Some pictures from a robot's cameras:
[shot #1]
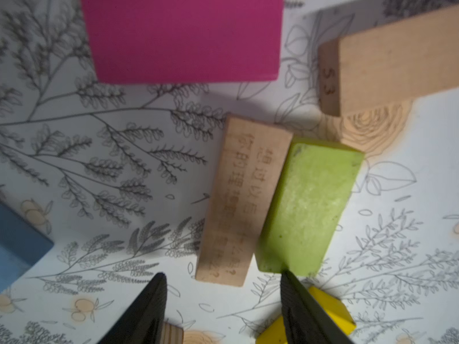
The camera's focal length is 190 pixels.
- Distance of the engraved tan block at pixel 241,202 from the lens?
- 8.1cm
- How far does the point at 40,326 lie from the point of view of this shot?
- 11.8cm
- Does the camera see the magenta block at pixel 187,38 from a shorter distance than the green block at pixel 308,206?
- yes
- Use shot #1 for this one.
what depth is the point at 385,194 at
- 10.1cm
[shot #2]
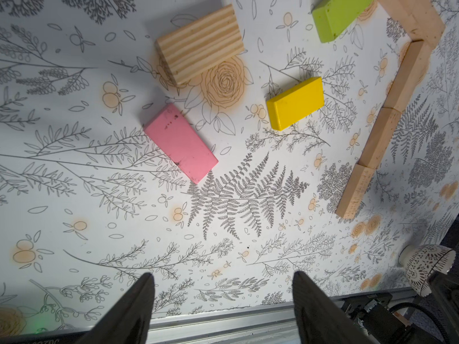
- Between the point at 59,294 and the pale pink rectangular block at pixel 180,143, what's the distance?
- 16.4cm
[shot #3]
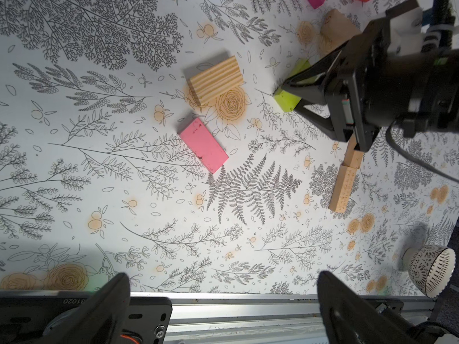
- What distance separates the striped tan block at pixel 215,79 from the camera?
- 21.4cm
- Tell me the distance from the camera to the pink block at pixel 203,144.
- 22.2cm
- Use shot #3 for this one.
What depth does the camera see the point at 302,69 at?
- 26.8cm
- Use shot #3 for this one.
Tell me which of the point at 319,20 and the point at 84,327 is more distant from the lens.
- the point at 319,20
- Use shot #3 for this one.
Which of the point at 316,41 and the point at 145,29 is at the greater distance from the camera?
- the point at 316,41
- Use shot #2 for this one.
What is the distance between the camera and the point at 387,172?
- 32.6cm
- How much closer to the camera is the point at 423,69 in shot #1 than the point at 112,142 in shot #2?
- 7.6cm
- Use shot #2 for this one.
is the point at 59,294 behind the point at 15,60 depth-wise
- yes
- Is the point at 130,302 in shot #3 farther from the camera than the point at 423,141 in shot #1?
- yes
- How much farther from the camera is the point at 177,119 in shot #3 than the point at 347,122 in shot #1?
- 13.4cm
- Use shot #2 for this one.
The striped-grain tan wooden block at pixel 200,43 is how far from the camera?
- 13.4cm
